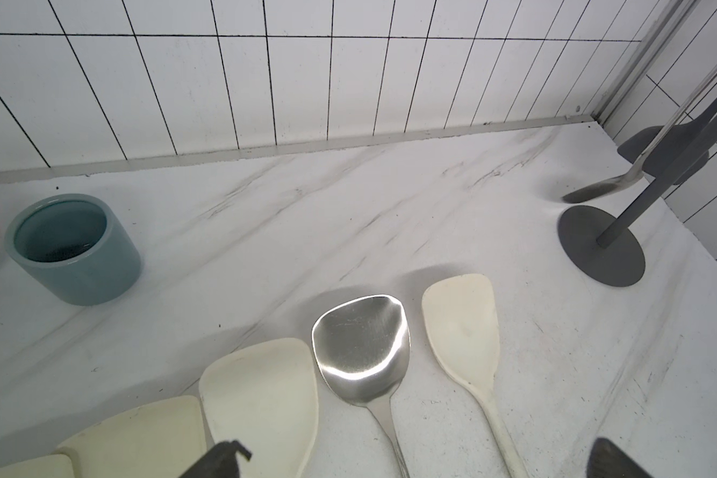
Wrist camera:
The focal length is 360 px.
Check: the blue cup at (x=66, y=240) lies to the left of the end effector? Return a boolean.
True
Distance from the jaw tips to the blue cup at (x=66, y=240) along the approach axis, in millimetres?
248
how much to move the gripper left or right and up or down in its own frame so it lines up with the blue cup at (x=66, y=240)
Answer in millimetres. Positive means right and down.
(-315, 59)
